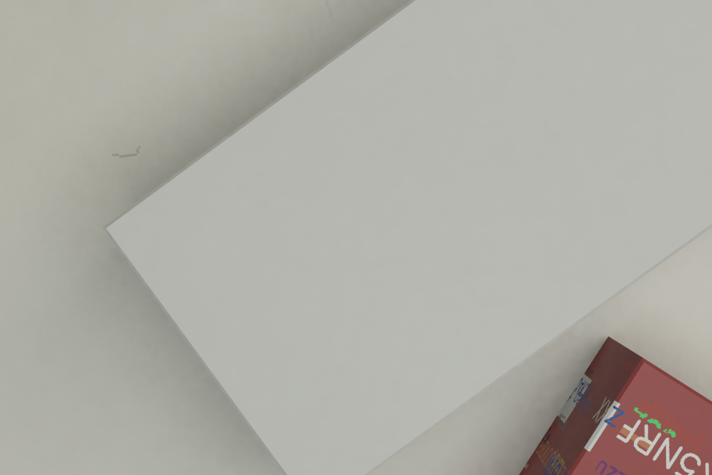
Camera-wise, the spot at pixel <475, 339> or the spot at pixel <99, 249>, which is closer? Reply in plain English.
The spot at pixel <475, 339> is nearer.

distance the spot at pixel <247, 381> and the spot at pixel <554, 111>
Reply in plain English.
That's roughly 101 millimeters.

Check whether the distance from the camera to the spot at pixel <681, 196> exceeds 500 millimeters.
nope

How far do you reckon the spot at pixel <681, 196> is from the spot at pixel <99, 249>? Reply in plain English.
I'd say 166 millimeters.

please estimate depth for the spot at pixel <324, 430>
Reply in plain English.
About 315 millimeters.

How far away from the viewer does the spot at pixel <247, 381> sit? Reply in plain English.
The spot at pixel <247, 381> sits about 315 millimeters away.

Report the depth value at the spot at pixel <215, 159>. Reply in plain English.
Its depth is about 313 millimeters.

